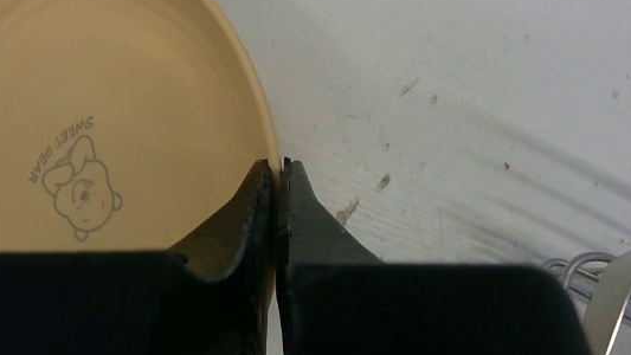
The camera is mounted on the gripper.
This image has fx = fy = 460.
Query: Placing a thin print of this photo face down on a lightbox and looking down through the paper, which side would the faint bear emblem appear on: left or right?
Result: Right
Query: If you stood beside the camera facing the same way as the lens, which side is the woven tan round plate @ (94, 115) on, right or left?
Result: Left
